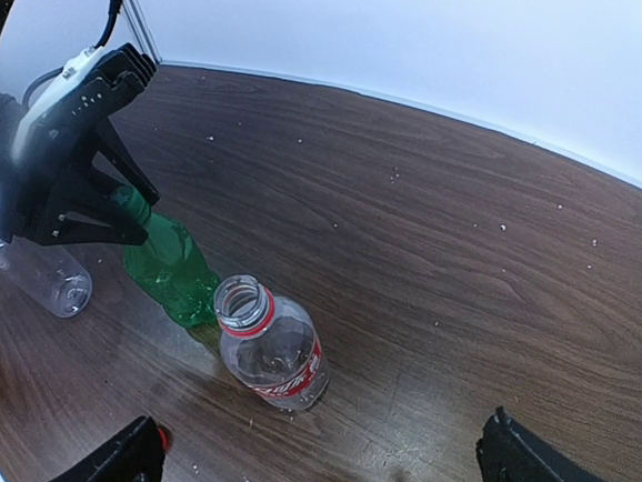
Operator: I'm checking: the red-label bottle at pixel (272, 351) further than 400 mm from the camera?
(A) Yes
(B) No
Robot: (B)
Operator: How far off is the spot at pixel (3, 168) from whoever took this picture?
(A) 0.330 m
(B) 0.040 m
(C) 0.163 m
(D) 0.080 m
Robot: (C)
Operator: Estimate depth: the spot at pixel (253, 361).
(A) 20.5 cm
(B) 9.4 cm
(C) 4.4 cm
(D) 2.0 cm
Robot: (A)
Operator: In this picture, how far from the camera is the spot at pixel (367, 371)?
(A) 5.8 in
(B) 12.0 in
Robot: (B)
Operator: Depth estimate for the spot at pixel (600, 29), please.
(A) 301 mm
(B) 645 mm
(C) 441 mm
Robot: (A)
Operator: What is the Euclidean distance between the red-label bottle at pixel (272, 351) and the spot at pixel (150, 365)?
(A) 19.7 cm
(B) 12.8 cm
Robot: (A)
